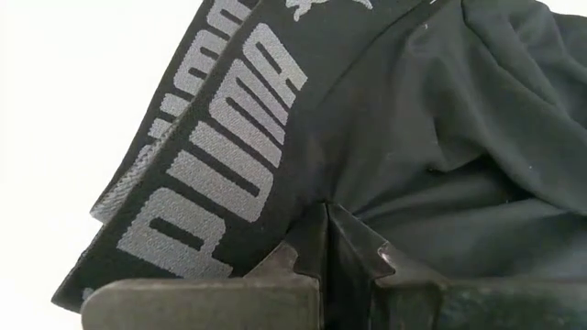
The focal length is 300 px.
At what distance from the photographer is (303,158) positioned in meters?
0.110

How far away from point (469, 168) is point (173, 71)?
0.134 m

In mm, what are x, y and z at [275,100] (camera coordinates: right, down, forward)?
(-7, -24, 104)

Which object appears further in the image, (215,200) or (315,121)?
(315,121)

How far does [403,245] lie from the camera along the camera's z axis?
0.388 feet

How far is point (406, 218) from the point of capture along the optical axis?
0.123m

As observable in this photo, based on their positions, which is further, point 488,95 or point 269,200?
point 488,95

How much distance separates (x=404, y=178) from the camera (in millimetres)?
126

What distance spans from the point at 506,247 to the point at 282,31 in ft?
0.441

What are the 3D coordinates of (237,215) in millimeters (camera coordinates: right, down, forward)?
(-18, 14, 88)

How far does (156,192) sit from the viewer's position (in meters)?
0.077

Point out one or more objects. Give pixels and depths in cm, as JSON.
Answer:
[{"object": "grey-lettered waistband", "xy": [221, 137], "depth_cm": 8.7}]

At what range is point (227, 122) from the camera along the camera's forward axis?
8.9 cm

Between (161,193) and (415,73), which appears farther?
(415,73)

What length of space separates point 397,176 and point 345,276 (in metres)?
0.061

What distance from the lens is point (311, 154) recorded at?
114 mm

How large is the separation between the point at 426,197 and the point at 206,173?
93 mm

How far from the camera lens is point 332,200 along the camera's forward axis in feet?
0.375
